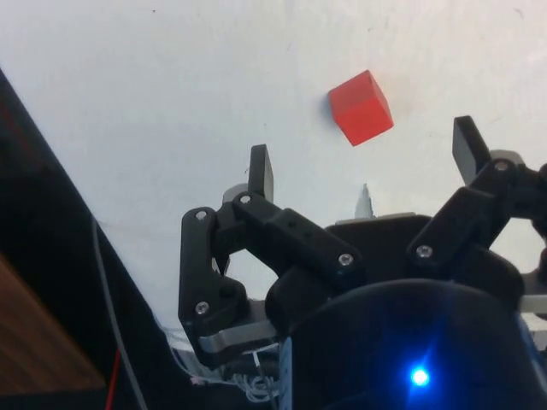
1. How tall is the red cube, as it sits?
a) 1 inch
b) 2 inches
b
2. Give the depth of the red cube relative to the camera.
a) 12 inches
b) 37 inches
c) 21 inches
c
